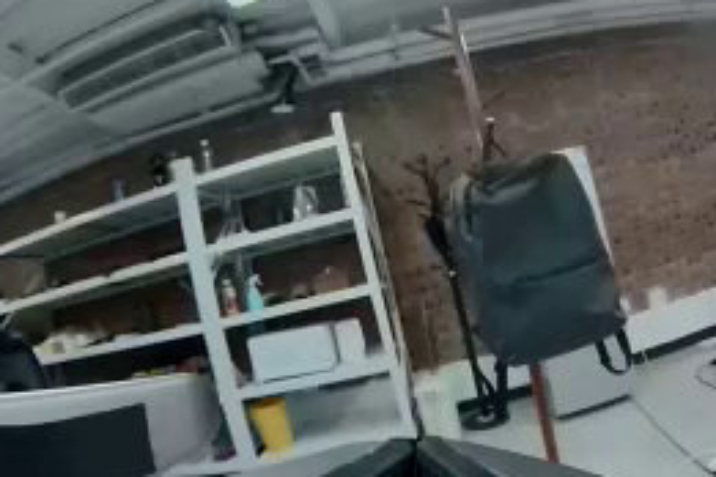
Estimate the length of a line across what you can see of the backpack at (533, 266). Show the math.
Real size: about 39.8 cm
Opposite edges: (507, 159), (556, 356)
Size in pixels = sqrt((556 - 507)^2 + (356 - 159)^2) = 203 px
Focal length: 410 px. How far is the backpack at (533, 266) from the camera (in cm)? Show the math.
Distance from the camera = focal length * real size / size in pixels = 410 * 39.8 / 203 = 80.4 cm
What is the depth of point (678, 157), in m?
2.708
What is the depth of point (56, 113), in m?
2.423
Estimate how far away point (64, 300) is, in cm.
245.2
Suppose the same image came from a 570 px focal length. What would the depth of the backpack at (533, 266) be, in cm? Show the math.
Distance from the camera = focal length * real size / size in pixels = 570 * 39.8 / 203 = 111.8 cm
